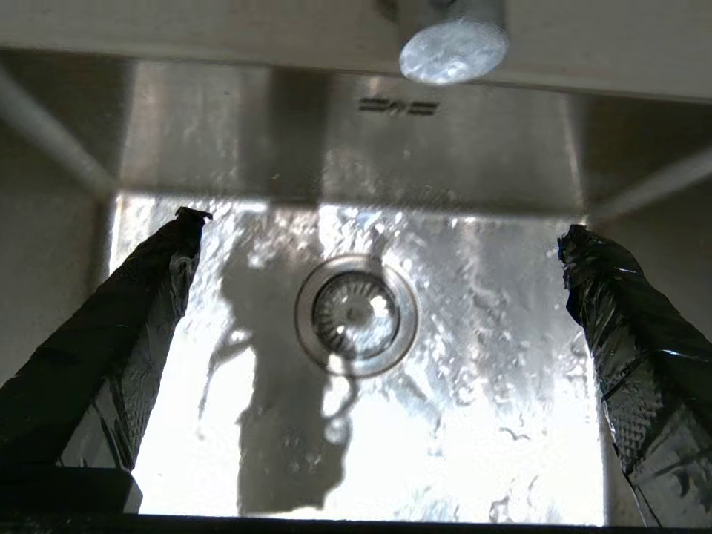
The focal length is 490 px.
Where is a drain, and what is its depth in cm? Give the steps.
Position in the image: (357, 314)
Opposite edges: (296, 316), (417, 316)
Apparent size = 417 − 296 = 121 px
Actual size ≈ 11.3 cm
Distance from the camera = focal length × actual size ÷ apparent size = 490 × 11.3 ÷ 121 = 45.8 cm
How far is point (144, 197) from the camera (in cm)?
43.3
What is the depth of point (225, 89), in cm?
29.2
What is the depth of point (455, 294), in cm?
46.2
